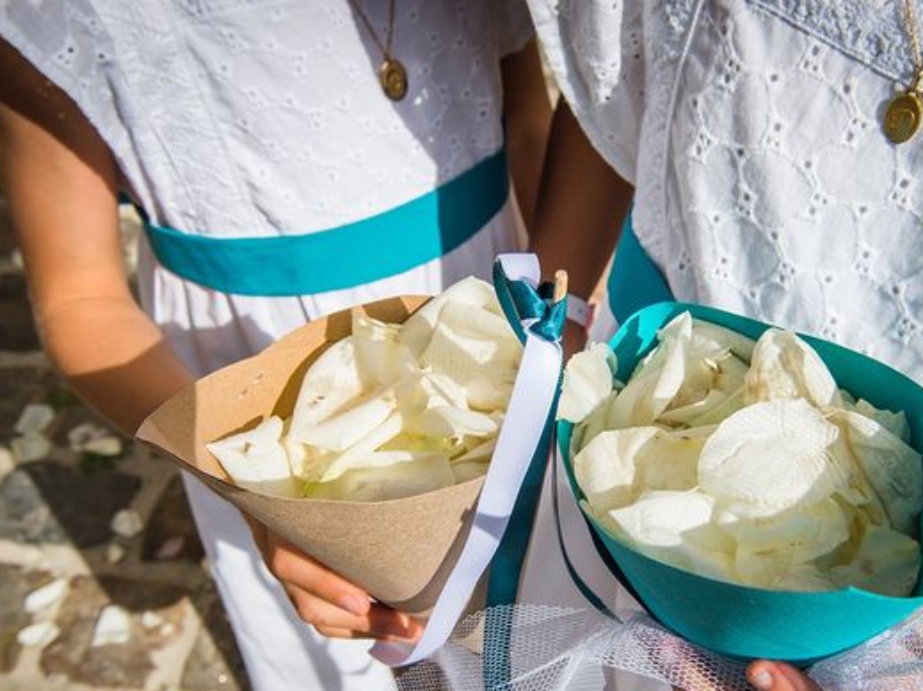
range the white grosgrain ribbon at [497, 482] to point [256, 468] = 11.7cm
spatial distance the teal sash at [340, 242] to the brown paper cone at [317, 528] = 26.6cm
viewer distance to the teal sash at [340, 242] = 68.8cm
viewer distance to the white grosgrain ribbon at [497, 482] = 47.8cm
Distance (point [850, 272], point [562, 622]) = 20.9cm
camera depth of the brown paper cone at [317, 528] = 47.7cm
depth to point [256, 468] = 51.0cm
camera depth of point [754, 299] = 53.9cm
